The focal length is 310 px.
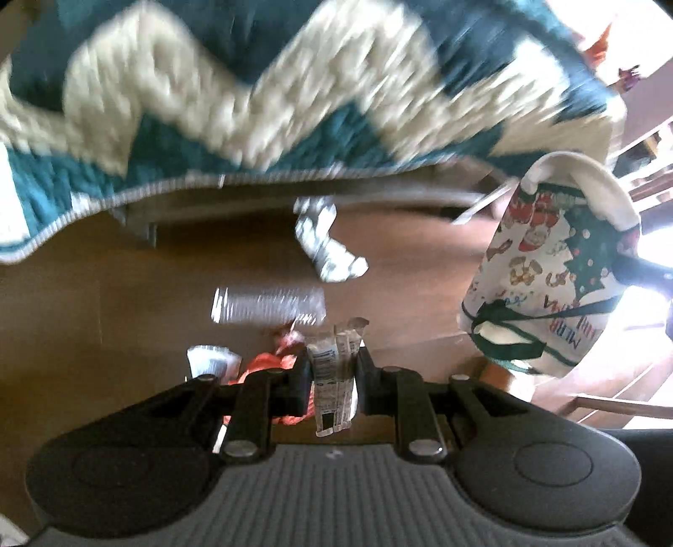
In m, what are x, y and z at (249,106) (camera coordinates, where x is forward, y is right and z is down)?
(0.183, -0.056, -0.116)

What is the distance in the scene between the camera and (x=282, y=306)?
1.578ft

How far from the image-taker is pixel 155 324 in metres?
0.45

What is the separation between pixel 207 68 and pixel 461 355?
0.54 m

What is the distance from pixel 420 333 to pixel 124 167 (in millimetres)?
478

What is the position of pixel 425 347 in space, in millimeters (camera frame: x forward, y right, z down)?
(504, 156, 114)

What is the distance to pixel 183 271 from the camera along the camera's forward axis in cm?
47.3

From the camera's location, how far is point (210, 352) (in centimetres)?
43.9

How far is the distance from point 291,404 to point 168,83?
0.19 m

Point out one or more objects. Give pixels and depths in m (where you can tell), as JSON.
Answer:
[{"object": "brown floor", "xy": [105, 303], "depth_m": 0.442}, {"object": "clear bottle", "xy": [269, 304]}, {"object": "orange scrap", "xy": [269, 362]}, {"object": "small cup", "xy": [210, 360], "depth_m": 0.427}, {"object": "folded wrapper", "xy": [332, 375], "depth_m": 0.132}]

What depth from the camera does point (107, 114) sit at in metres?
0.15

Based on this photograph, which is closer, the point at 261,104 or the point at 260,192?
the point at 261,104

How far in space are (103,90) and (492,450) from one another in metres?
0.25

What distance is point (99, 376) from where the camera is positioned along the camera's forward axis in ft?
1.36

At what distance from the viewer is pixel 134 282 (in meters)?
0.46

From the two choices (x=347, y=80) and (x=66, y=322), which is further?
(x=66, y=322)

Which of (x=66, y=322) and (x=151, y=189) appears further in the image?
(x=66, y=322)

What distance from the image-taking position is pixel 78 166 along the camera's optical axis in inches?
7.81
